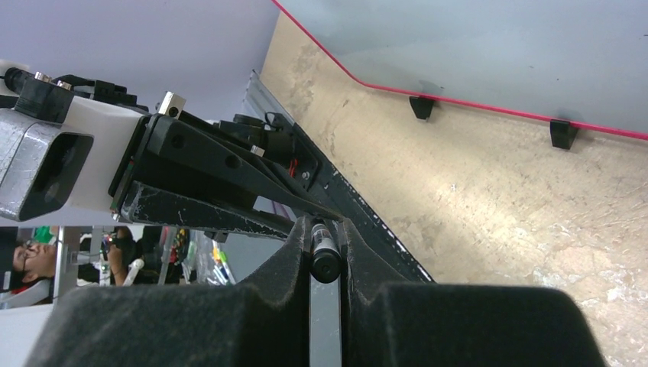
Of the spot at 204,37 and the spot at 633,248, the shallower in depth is the spot at 633,248.
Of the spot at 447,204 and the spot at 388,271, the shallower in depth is the spot at 388,271.
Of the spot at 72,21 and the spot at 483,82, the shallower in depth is the spot at 483,82.
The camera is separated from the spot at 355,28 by 31.4 centimetres.
